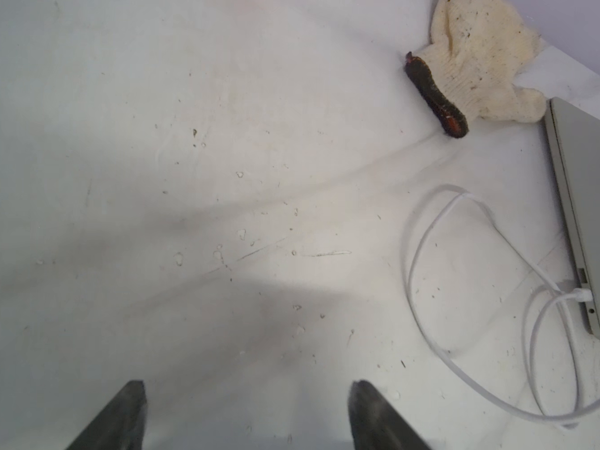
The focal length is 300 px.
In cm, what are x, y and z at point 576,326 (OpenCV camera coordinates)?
(22.8, 8.0, 29.1)

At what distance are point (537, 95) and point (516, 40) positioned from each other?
54mm

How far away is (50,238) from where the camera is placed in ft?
0.36

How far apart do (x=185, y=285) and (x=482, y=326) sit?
20.6cm

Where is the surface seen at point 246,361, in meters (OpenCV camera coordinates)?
(-0.026, 0.061, 0.140)

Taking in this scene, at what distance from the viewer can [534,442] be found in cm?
22.9

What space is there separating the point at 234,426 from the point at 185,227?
0.09 meters

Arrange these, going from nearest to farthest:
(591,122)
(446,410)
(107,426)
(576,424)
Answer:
(107,426)
(446,410)
(576,424)
(591,122)

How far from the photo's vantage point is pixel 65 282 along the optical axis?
4.26 inches

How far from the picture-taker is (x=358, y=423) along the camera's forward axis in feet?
0.30

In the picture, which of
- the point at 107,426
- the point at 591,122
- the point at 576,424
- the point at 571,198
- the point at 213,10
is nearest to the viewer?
the point at 107,426

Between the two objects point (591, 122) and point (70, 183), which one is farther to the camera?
point (591, 122)

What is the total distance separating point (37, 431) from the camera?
0.10m

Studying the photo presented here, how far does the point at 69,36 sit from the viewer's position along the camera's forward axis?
129 millimetres

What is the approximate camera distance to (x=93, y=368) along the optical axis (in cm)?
10.8

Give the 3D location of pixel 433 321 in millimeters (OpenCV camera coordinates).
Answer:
(83, 58, 207)

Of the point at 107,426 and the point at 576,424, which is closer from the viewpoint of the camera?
the point at 107,426

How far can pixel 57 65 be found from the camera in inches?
4.86

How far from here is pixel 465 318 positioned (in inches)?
8.78

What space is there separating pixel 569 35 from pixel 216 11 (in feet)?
1.46

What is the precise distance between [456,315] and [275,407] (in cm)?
14.0

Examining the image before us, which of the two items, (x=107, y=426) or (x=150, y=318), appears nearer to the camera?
(x=107, y=426)

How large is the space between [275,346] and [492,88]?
281 mm
